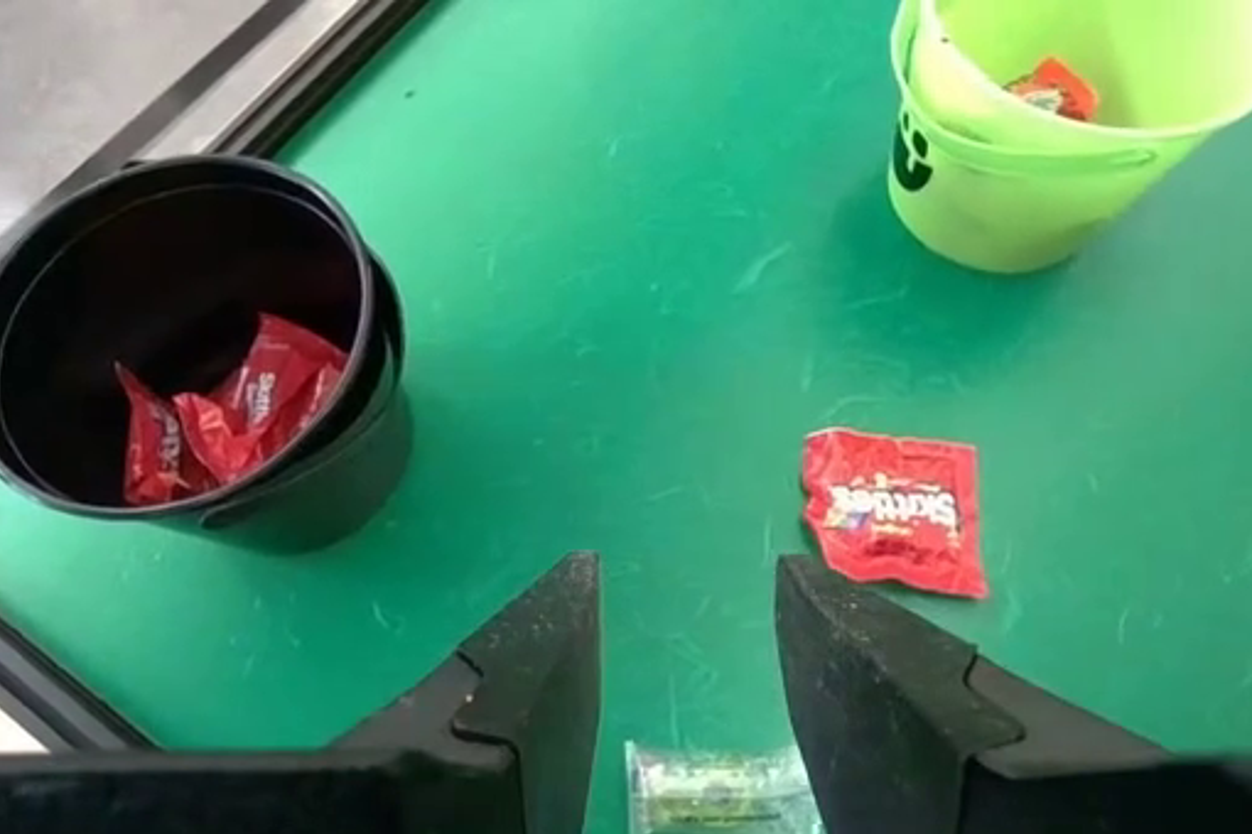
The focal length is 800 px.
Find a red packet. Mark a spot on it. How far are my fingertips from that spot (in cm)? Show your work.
Where the fingertips would meet: at (692, 588), depth ≈ 11.0 cm
Red packet: at (892, 486), depth ≈ 35.7 cm
Ahead = object depth - fingertip depth = 35.7 - 11.0 = 24.7 cm
Right of the fingertips ≈ 11.3 cm
Down from the fingertips ≈ -0.2 cm
Total distance = √(ahead² + right² + down²) = √(24.7² + 11.3² + (-0.2)²) = 27.2 cm
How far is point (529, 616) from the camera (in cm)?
8.4
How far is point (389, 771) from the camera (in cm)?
3.5
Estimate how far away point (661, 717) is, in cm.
33.2
